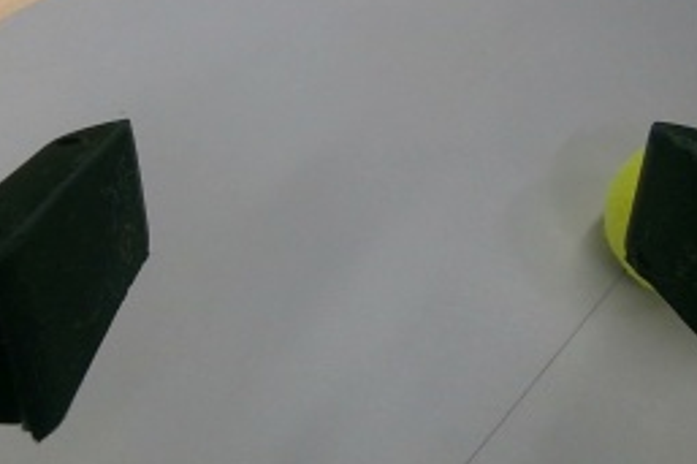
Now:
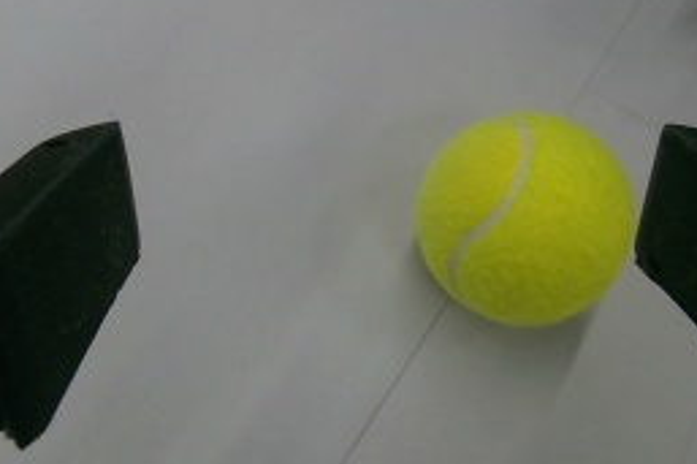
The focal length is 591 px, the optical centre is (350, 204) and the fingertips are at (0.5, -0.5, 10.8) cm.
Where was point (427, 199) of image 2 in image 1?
[613, 193]
